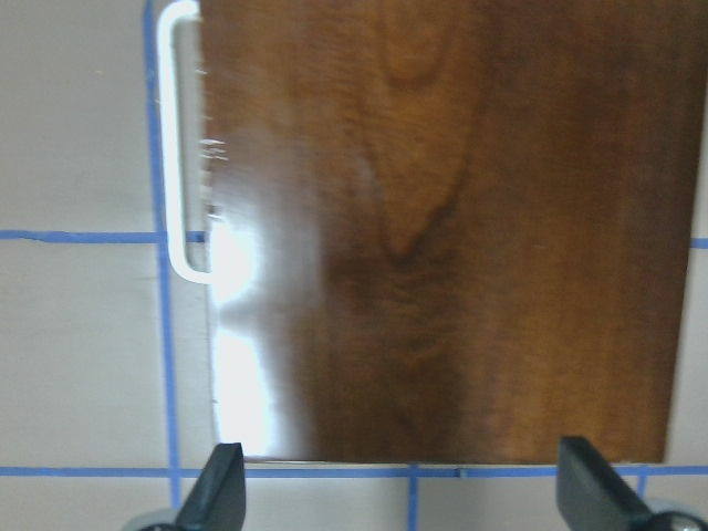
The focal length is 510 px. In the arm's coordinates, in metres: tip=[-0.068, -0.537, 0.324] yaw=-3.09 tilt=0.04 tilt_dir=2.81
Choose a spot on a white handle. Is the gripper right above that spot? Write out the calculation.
White handle: pixel (175, 224)
Where the gripper would land: (372, 342)
Gap right in the picture ≈ -0.133 m
Gap up in the picture ≈ 0.064 m
Picture right, in the arm's axes = (cos(yaw), sin(yaw)) = (cos(-3.09), sin(-3.09)) = (-0.999, -0.052)
Picture up, in the arm's axes = (-sin(yaw), cos(yaw)) = (0.052, -0.999)
Move = gap right · picture right + gap up · picture up = -0.133 · (-0.999, -0.052) + 0.064 · (0.052, -0.999) = (0.136, -0.057) m
Target = tip + move = (-0.068, -0.537) + (0.136, -0.057) = (0.068, -0.594) m
Distance to move = √(0.136² + (-0.057)²) = 0.147 m
Lined up (within 0.02 m)? 0.147 ≥ 0.02, so no
